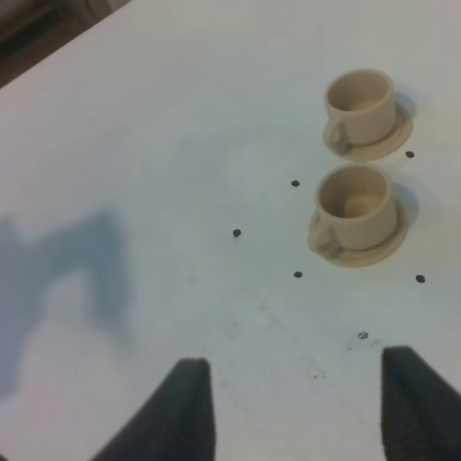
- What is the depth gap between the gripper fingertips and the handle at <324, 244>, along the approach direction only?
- About 29.2 cm.
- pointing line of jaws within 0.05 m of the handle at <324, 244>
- No.
